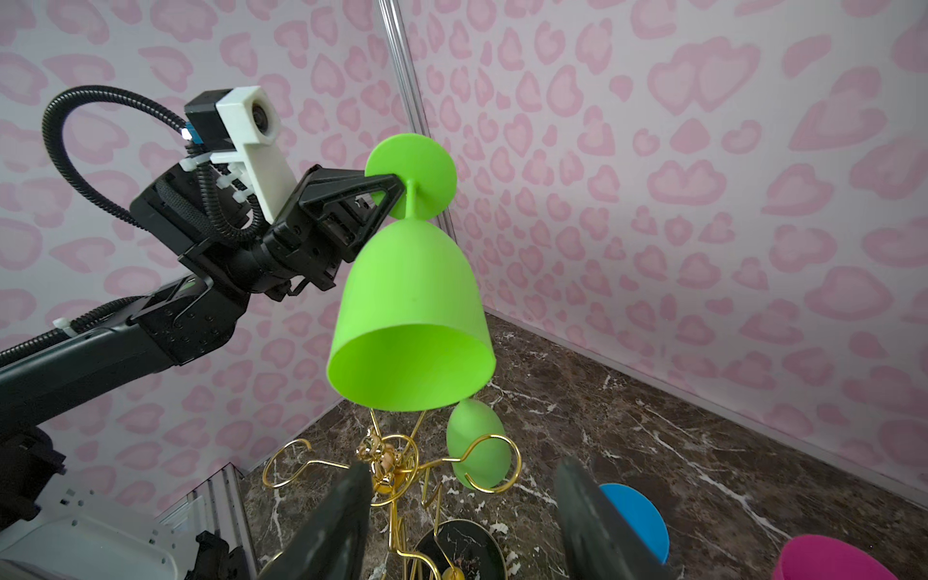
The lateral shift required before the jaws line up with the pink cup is 328 mm to the right.
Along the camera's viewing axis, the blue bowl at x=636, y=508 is 364 mm out.
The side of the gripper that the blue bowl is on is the right.
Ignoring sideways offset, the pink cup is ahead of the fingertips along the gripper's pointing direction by 99 mm.
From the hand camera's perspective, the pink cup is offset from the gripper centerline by 252 mm down.
